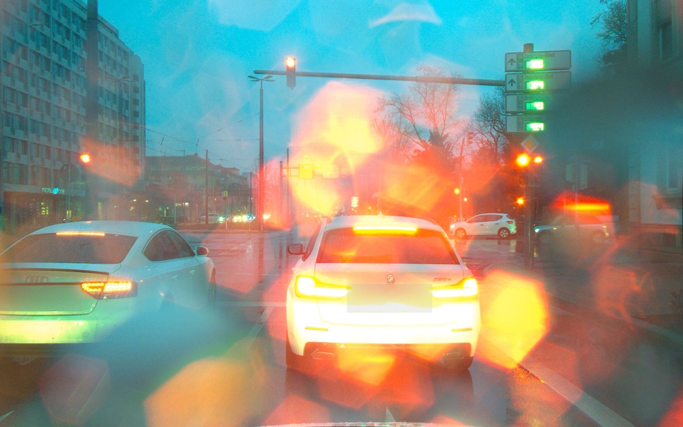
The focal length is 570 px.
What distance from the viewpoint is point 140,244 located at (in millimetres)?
5774

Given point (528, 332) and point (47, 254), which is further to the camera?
point (47, 254)

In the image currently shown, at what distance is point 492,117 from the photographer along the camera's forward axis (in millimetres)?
16550

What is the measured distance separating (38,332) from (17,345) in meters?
0.18

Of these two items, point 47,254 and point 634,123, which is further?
point 634,123

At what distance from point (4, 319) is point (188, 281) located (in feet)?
6.79

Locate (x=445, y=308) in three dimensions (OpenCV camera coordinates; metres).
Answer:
(0.83, 0.79, 4.87)

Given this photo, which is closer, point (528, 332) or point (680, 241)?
point (528, 332)

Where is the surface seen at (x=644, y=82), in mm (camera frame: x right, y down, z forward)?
(9258, -3781, 17889)

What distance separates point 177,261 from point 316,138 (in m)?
62.9

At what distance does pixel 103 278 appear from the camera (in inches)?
199

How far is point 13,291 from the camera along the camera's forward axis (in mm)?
4920

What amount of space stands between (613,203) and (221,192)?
37.2m

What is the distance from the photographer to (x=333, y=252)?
4870 mm

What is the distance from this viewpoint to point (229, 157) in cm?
4416

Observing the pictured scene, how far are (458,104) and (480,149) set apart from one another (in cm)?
141

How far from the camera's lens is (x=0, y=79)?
66124 mm

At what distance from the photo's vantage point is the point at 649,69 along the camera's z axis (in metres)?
17.5

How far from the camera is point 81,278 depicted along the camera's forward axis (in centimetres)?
503

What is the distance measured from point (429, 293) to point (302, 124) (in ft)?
213

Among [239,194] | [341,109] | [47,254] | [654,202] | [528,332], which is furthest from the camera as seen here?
[341,109]

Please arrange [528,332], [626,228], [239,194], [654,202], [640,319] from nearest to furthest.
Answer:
[528,332] → [640,319] → [626,228] → [654,202] → [239,194]

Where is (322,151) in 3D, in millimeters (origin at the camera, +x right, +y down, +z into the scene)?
(-3016, -6756, 69171)
